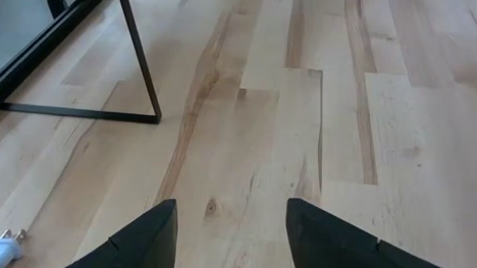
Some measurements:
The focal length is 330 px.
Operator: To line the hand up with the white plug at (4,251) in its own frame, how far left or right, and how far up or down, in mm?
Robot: left: 153 millimeters / down: 91 millimeters
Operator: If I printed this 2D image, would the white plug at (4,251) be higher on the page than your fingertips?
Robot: no
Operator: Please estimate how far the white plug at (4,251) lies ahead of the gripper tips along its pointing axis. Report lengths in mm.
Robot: about 99 millimeters
